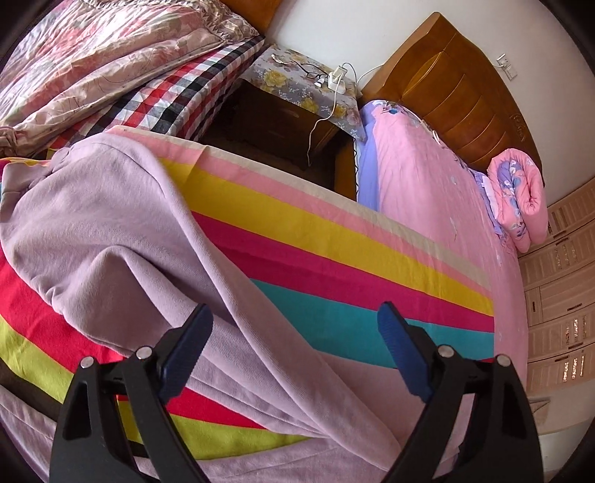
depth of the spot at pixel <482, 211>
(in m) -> Around 0.912 metres
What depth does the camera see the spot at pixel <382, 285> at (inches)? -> Around 10.2 inches
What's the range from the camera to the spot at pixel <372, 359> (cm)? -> Around 22.1 centimetres
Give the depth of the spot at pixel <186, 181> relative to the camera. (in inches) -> Around 7.8 inches
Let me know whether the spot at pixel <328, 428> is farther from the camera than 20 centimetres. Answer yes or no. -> No
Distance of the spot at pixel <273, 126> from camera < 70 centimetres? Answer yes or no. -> No
